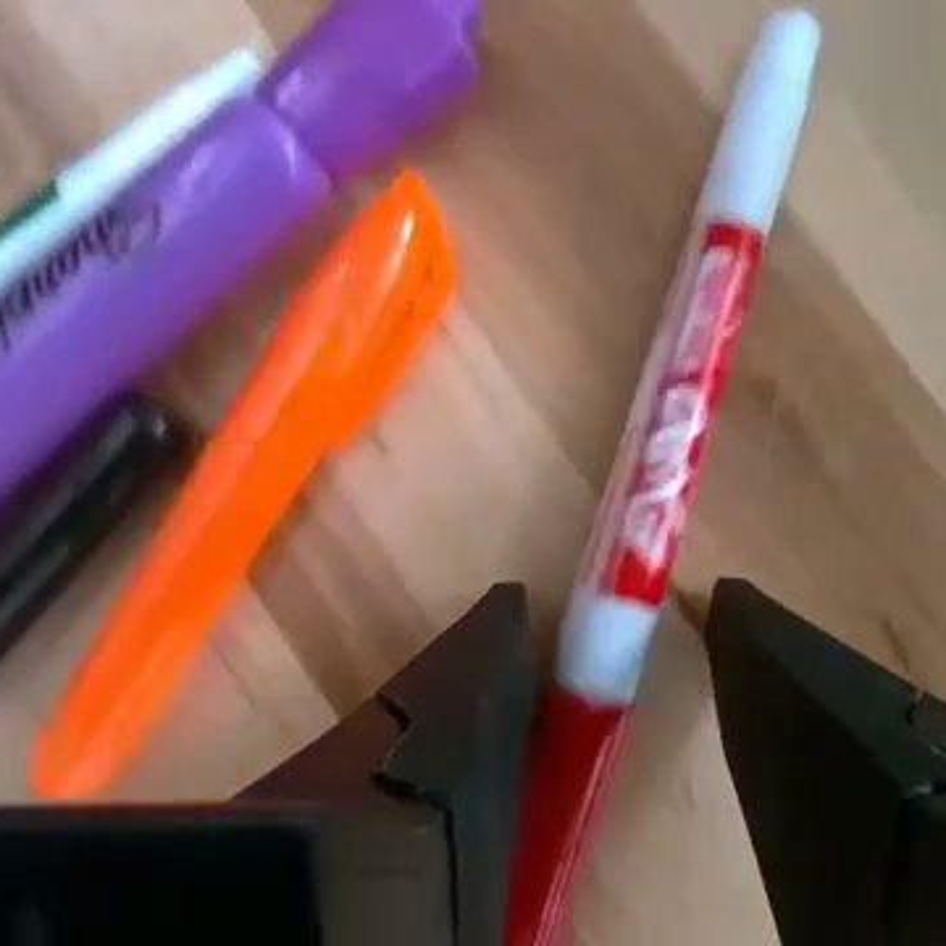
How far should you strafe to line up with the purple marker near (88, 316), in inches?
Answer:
2.5 in left.
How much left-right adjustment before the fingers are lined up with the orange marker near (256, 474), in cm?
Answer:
4.4 cm left.
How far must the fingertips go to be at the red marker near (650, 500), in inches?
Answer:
Approx. 0.7 in.
